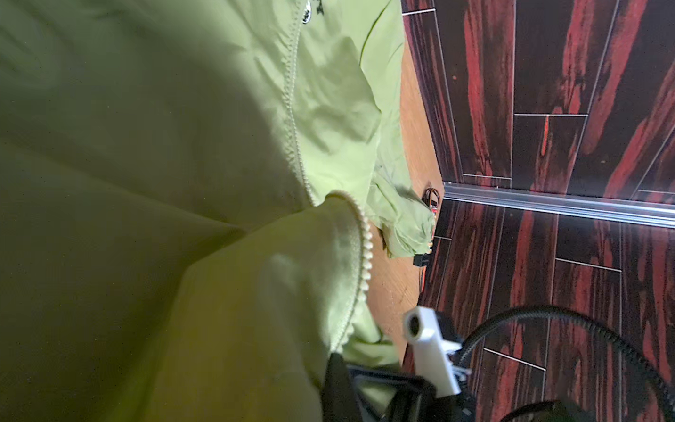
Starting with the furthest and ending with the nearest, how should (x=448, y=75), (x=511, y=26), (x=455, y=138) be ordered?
(x=455, y=138)
(x=448, y=75)
(x=511, y=26)

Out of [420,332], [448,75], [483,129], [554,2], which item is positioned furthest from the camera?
[483,129]

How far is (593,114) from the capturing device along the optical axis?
0.565 m

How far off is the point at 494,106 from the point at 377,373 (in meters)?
0.539

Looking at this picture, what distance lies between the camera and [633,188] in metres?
0.693

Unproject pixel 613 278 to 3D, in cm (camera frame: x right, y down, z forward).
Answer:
(57.2, 12.9, 70.9)

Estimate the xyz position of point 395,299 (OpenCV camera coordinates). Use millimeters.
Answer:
(112, 159, 638)

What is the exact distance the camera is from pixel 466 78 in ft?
1.938

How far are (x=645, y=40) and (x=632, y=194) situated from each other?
15.22 inches

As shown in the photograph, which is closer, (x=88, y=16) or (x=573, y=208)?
(x=88, y=16)

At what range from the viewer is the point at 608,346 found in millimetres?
663

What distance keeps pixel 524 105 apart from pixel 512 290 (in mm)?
391

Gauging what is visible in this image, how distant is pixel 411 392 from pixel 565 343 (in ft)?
1.874

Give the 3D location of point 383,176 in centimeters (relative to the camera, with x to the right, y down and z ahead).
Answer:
(6.8, -5.0, 47.8)

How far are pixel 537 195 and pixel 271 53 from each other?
802 millimetres

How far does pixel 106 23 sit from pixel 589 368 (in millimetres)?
864

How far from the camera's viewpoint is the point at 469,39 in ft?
1.716

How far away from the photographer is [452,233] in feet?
2.878

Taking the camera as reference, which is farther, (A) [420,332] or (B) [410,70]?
(B) [410,70]

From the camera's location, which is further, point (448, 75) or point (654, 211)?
point (654, 211)

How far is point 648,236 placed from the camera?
2.365ft

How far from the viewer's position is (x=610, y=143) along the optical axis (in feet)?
1.998

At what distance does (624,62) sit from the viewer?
0.472 meters
